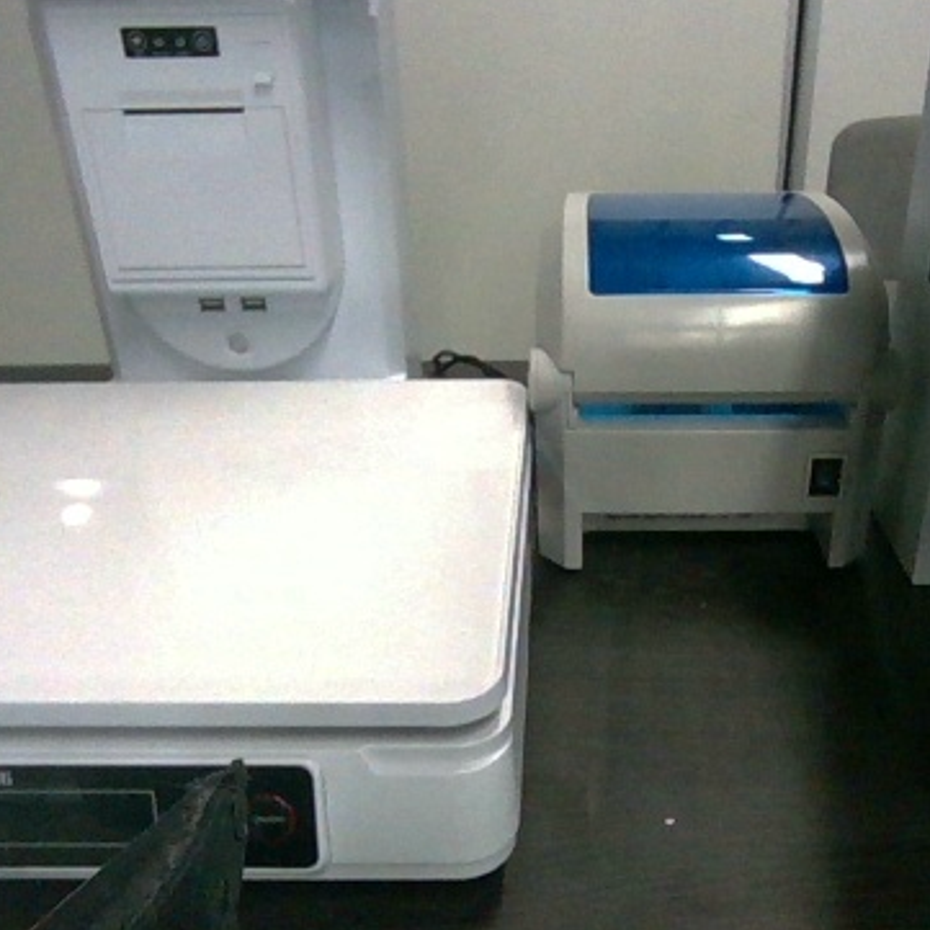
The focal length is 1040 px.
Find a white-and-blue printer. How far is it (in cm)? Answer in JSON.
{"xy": [712, 336], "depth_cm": 50.0}
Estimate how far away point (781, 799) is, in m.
0.41
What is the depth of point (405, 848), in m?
0.34
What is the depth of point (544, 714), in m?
0.46
